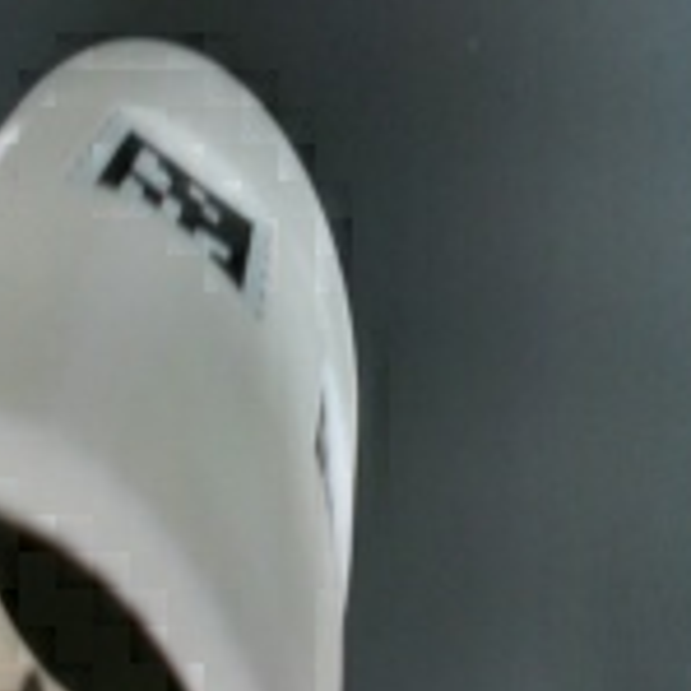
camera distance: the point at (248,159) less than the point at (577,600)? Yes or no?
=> yes
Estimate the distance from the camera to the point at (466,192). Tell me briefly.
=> Estimated at 6.2 inches.
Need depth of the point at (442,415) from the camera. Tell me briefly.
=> About 6.4 inches from the camera.
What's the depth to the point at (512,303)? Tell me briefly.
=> About 6.3 inches.
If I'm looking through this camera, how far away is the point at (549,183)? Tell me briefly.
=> Estimated at 6.2 inches.
